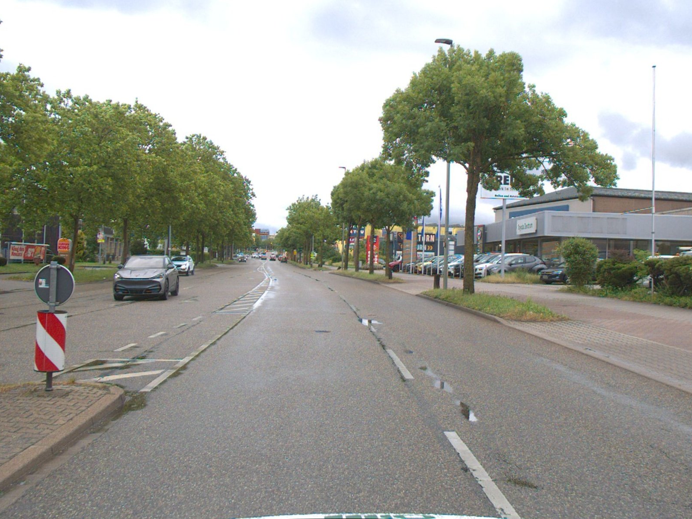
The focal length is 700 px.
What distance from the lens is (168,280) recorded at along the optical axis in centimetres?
2567

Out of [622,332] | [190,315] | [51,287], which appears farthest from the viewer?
[51,287]

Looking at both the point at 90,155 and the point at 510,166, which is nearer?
the point at 510,166

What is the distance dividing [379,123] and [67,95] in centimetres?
2533

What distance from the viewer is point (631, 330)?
48.6ft

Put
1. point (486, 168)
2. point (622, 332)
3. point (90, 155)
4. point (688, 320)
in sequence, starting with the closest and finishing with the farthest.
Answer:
point (622, 332), point (688, 320), point (486, 168), point (90, 155)

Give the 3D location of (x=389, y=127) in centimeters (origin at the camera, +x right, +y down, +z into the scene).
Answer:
(137, -402, 2231)

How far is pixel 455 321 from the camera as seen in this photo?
1788 centimetres

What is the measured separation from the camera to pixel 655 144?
82.7 ft

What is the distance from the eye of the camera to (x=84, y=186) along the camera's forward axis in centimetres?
3825

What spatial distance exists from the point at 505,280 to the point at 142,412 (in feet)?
120

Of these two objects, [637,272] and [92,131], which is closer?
[637,272]

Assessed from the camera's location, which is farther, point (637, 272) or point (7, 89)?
point (637, 272)

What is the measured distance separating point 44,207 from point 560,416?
4118cm

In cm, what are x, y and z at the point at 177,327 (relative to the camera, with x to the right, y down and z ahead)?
(-397, 151, 1639)

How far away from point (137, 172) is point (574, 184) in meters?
26.0

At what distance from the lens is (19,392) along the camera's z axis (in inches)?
296

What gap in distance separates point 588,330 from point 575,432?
9148mm

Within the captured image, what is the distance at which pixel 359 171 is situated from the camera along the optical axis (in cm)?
5194

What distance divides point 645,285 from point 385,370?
74.4 feet

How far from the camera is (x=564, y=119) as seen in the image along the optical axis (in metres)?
22.0

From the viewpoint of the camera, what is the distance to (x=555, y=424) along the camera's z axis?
6.84 meters

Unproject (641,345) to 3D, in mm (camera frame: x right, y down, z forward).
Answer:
(5270, 1467, 12486)
